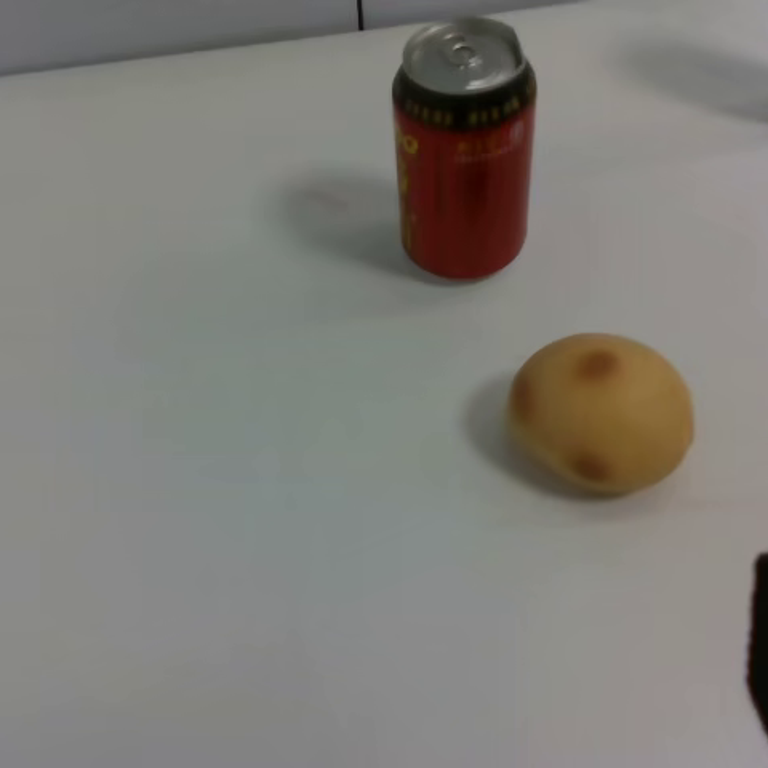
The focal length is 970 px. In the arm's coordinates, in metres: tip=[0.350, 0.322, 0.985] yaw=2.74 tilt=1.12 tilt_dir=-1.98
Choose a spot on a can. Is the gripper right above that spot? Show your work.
Can: pixel (464, 152)
Where the gripper would land: below the image
Gap right in the image ≈ 0.049 m
Gap up in the image ≈ 0.298 m
Image right, in the arm's axes = (cos(yaw), sin(yaw)) = (cos(2.74), sin(2.74)) = (-0.920, 0.391)
Image up, in the arm's axes = (-sin(yaw), cos(yaw)) = (-0.391, -0.920)
Move = gap right * image right + gap up * image up = 0.049 * (-0.920, 0.391) + 0.298 * (-0.391, -0.920) = (-0.162, -0.255) m
New position = tip + move = (0.350, 0.322) + (-0.162, -0.255) = (0.188, 0.067) m
Length of the move = sqrt((-0.162)^2 + (-0.255)^2) = 0.302 m
Lined up (within 0.02 m)? 0.302 >= 0.02, so no
